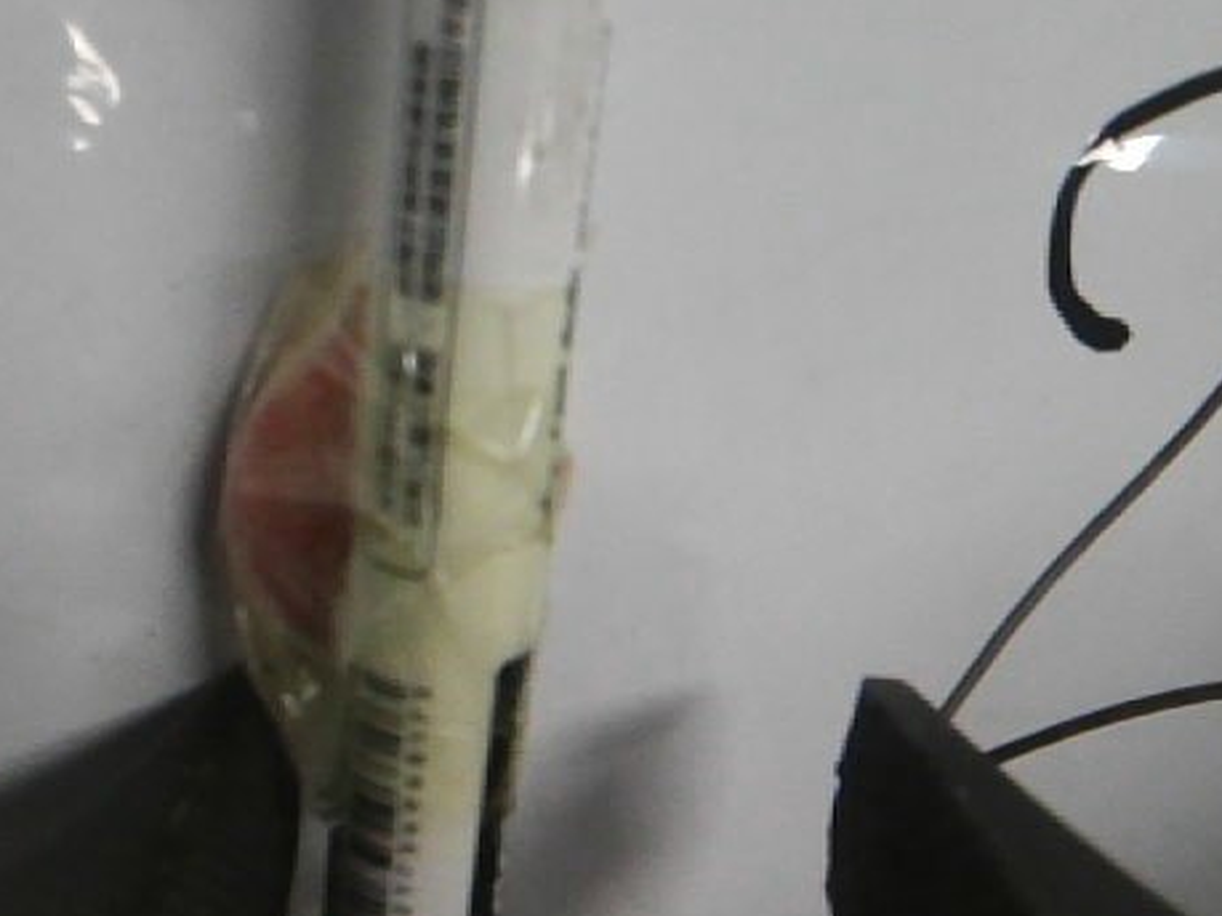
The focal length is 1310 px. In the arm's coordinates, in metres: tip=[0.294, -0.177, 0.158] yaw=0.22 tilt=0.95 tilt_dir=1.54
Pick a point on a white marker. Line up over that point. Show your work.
White marker: pixel (475, 339)
Spot straight below the gripper: (543, 779)
Gap right in the picture ≈ -0.022 m
Gap up in the picture ≈ 0.014 m
Picture right, in the arm's axes = (cos(yaw), sin(yaw)) = (cos(0.22), sin(0.22)) = (0.976, 0.218)
Picture up, in the arm's axes = (-sin(yaw), cos(yaw)) = (-0.218, 0.976)
Move = gap right · picture right + gap up · picture up = -0.022 · (0.976, 0.218) + 0.014 · (-0.218, 0.976) = (-0.025, 0.009) m
Goal = tip + move = (0.294, -0.177) + (-0.025, 0.009) = (0.269, -0.168) m
Length of the move = √((-0.025)² + 0.009²) = 0.027 m
Lined up already (within 0.02 m)? 0.027 ≥ 0.02, so no
